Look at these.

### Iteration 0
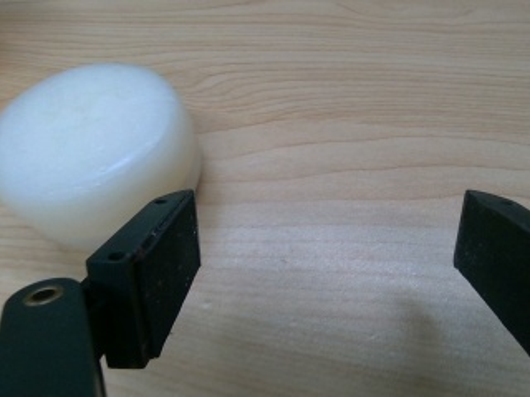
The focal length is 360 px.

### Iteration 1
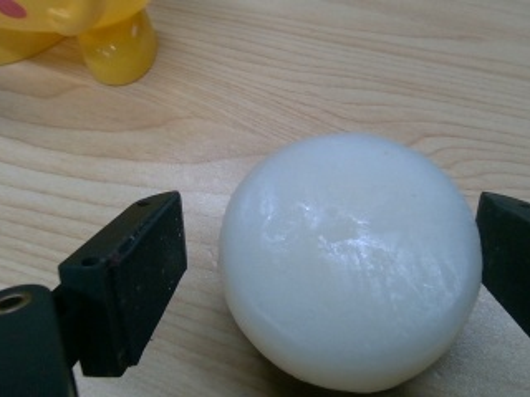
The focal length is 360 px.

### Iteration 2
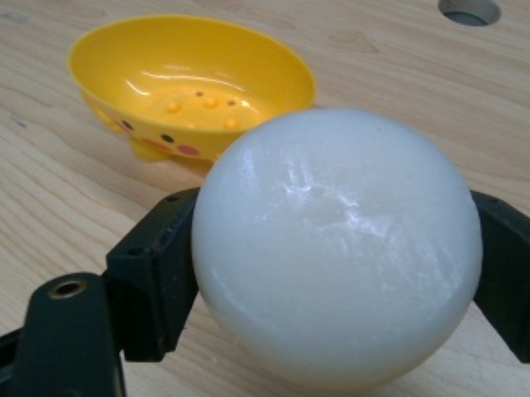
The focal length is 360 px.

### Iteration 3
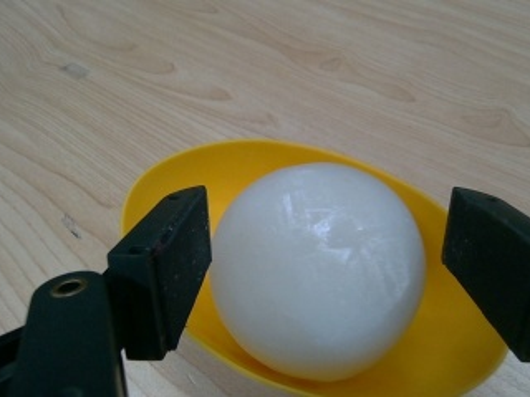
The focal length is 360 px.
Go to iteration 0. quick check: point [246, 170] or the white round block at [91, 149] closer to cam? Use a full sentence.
Measured from the camera, the closer of point [246, 170] and the white round block at [91, 149] is the white round block at [91, 149].
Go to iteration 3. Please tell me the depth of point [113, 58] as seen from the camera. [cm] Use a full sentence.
Measured from the camera, point [113, 58] is 26.2 cm away.
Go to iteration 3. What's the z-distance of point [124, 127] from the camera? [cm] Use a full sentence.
The distance from the camera to point [124, 127] is 22.6 cm.
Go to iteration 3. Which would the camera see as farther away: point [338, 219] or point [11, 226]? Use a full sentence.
Of the two, point [338, 219] and point [11, 226], the farther is point [11, 226].
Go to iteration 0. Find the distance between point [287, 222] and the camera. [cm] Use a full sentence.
The distance from the camera to point [287, 222] is 13.6 cm.
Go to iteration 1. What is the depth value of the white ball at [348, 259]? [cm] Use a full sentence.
The distance between the lens and the white ball at [348, 259] is 8.0 cm.
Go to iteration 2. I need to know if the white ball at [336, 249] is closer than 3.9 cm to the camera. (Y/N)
N.
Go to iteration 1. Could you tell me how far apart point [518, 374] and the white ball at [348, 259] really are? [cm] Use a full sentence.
The real-world distance between point [518, 374] and the white ball at [348, 259] is approximately 6.8 cm.
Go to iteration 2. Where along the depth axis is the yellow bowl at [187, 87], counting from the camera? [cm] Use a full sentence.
The distance between the camera and the yellow bowl at [187, 87] comes out to 20.6 cm.
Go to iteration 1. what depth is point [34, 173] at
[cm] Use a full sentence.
Seen from the camera, point [34, 173] lies at a depth of 14.6 cm.
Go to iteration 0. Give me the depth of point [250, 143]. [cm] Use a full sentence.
The distance between the lens and point [250, 143] is 15.8 cm.
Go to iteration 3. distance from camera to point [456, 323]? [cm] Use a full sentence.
Point [456, 323] appears at a camera distance of 9.3 cm.
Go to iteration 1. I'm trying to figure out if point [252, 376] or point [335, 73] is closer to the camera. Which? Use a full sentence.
Of point [252, 376] and point [335, 73], nearest the camera position is point [252, 376].
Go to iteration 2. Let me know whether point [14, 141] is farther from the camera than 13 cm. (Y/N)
Y.
